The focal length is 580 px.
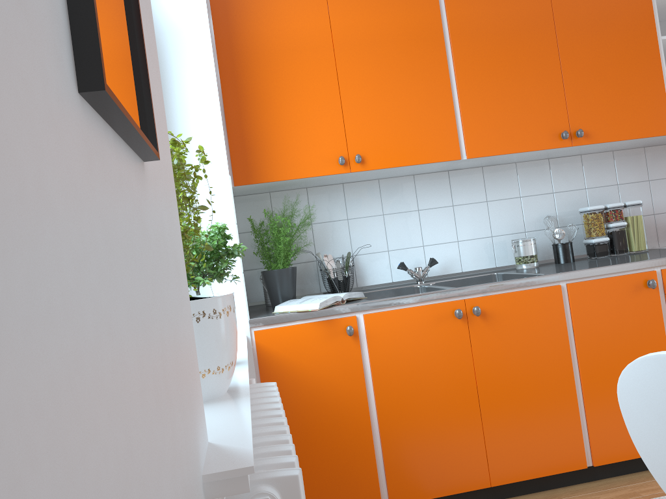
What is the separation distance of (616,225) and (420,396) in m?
1.43

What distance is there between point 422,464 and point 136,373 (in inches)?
80.3

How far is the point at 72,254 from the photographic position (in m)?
0.30

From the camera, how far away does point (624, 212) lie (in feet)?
9.57

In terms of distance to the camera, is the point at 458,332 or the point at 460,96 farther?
the point at 460,96

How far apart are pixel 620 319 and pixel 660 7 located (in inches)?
68.0

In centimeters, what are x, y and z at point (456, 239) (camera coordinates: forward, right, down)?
(299, 73, -2)

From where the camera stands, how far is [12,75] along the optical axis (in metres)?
0.25

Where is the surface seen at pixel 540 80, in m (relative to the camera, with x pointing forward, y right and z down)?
(2.69, 1.05, -0.76)

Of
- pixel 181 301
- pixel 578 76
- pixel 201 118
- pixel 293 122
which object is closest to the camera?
pixel 181 301

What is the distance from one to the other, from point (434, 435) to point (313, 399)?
0.50m

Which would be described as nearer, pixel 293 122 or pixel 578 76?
pixel 293 122

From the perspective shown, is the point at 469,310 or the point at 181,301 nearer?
the point at 181,301

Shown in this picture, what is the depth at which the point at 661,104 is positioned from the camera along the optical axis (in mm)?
2768

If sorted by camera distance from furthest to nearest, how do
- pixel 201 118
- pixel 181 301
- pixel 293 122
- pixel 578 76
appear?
pixel 578 76
pixel 293 122
pixel 201 118
pixel 181 301

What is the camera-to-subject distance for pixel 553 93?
8.86ft

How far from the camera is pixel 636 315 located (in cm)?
237

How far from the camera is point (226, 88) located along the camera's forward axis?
2.51 metres

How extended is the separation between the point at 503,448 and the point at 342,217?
50.8 inches

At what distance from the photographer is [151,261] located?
57cm

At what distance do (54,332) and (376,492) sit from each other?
2.18 metres

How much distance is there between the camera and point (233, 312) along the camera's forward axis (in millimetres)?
1211

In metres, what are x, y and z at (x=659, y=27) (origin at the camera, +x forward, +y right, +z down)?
(2.80, 1.67, -1.05)
